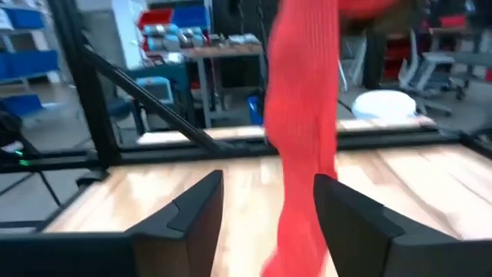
**Question:** What's the fingertip-to-target distance if the target is the strip at pixel <304, 146>? [cm]
**Answer:** I estimate 3.4 cm.

